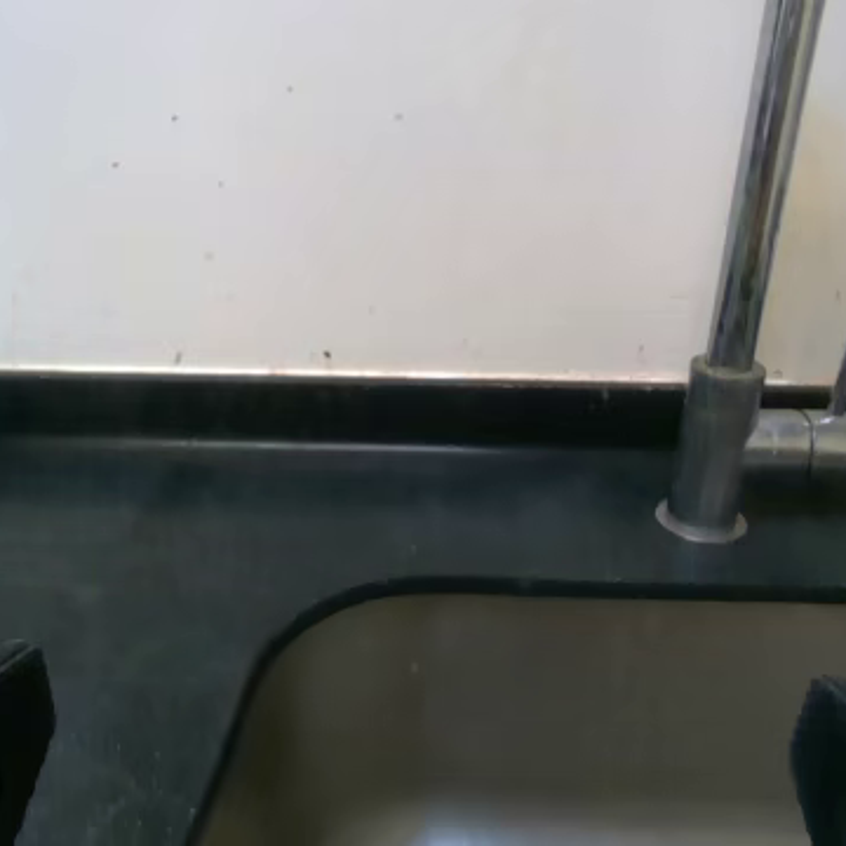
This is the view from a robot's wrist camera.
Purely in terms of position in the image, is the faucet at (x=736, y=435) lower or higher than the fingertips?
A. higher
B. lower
A
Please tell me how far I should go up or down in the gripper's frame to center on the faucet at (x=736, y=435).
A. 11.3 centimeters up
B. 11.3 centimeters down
B
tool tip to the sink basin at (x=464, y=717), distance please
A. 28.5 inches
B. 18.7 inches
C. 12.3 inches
C
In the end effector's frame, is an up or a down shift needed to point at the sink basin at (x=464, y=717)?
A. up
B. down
B
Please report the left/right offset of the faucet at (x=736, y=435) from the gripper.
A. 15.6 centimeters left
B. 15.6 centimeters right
B
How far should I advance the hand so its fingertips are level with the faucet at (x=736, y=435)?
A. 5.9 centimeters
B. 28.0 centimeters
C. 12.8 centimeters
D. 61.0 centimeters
B
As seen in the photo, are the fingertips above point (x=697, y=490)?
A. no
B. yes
A
